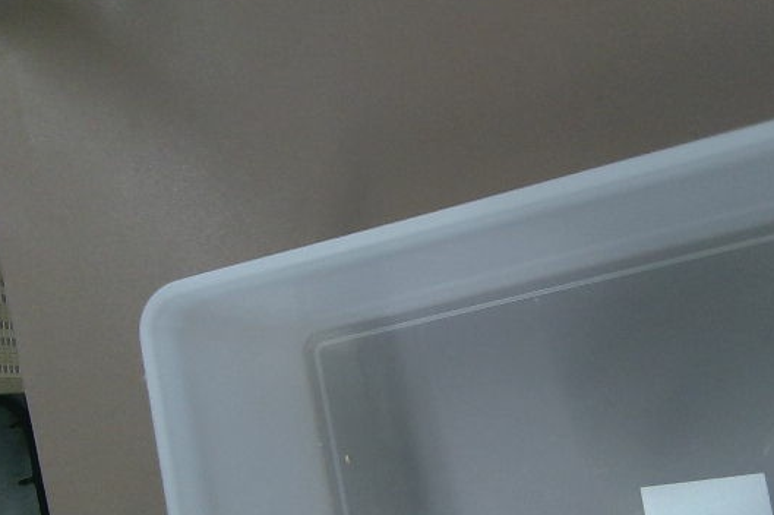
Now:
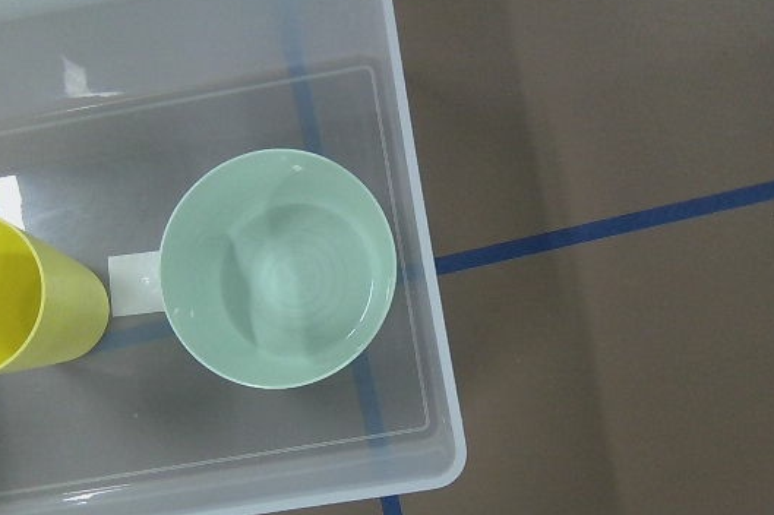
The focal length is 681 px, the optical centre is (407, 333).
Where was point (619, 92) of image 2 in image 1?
out of view
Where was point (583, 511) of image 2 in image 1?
out of view
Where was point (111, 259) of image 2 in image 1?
[645, 489]
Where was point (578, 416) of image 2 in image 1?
out of view
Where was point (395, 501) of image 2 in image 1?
out of view
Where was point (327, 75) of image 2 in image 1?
out of view
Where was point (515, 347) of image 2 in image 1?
out of view
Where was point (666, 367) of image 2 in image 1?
out of view
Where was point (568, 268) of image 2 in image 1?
out of view
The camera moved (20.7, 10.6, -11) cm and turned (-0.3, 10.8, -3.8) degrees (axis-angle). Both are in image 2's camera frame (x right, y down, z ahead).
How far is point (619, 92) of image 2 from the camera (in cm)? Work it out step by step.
Same point in image 1: out of view, so can't triangulate
Estimated depth ≈ 38.0 cm
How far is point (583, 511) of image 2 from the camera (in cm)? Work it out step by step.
Same point in image 1: out of view, so can't triangulate
Estimated depth ≈ 36.6 cm
